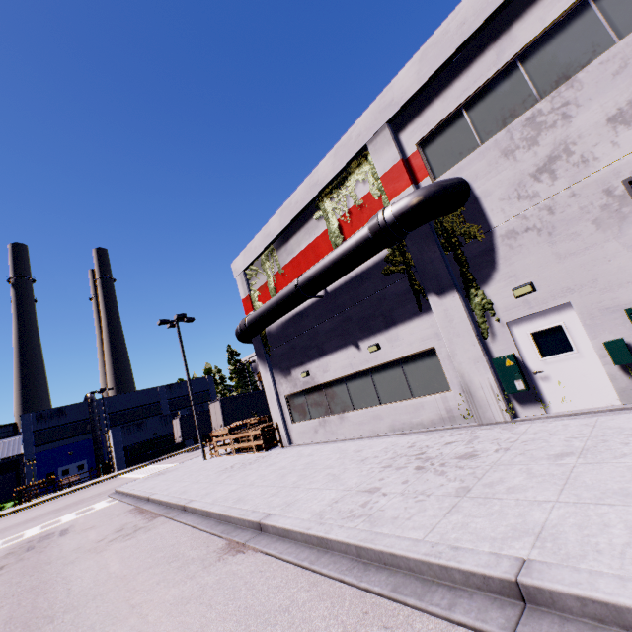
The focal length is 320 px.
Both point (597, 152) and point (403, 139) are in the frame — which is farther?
point (403, 139)

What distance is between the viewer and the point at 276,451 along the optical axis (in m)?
15.0

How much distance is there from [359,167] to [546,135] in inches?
231

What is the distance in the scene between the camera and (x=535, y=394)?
8.23 metres

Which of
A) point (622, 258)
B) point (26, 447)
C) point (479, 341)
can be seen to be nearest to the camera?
point (622, 258)

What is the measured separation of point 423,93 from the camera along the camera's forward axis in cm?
988

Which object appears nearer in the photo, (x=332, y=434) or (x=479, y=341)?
(x=479, y=341)

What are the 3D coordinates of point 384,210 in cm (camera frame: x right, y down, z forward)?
(214, -328, 985)

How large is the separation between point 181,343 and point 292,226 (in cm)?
1280

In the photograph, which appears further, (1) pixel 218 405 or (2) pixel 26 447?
(2) pixel 26 447

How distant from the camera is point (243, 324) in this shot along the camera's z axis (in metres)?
16.6

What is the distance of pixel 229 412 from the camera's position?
27.8 metres

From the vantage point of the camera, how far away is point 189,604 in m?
4.76

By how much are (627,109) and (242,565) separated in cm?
1172

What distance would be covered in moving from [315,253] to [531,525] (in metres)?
11.9

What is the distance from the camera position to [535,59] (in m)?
7.82

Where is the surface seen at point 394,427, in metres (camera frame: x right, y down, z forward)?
(2.88, 4.08, 11.61)

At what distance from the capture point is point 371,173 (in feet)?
37.5

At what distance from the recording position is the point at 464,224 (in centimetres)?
924

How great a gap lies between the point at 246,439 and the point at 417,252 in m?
14.1

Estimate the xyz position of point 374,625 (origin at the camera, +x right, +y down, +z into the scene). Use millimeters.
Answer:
(612, 3222, 3289)

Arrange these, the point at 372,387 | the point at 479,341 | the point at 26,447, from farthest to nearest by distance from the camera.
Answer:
the point at 26,447 > the point at 372,387 > the point at 479,341

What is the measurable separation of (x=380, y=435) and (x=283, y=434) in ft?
21.4
